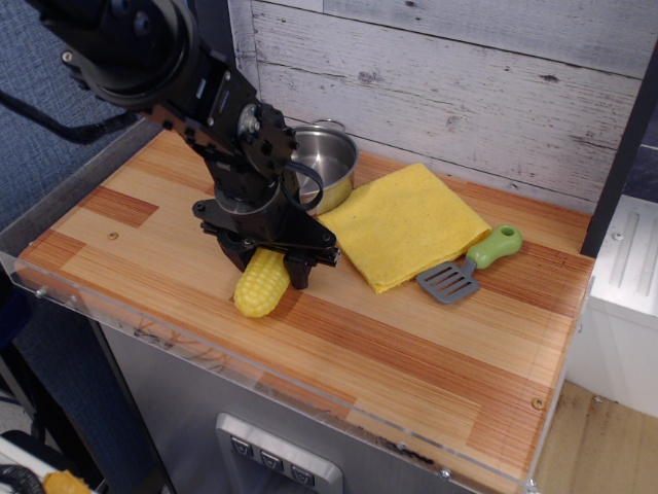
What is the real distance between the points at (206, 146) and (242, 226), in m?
0.112
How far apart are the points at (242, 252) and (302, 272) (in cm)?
5.3
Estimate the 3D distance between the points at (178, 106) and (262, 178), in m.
0.105
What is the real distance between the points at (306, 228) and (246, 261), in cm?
7.4
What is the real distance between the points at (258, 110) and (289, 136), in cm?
4.4
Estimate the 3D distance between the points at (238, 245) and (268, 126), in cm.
12.7
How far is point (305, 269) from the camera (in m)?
0.421
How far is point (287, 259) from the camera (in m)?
0.419
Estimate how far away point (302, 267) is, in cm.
41.7
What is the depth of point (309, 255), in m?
0.419
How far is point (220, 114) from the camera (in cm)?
28.1
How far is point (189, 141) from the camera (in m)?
0.298
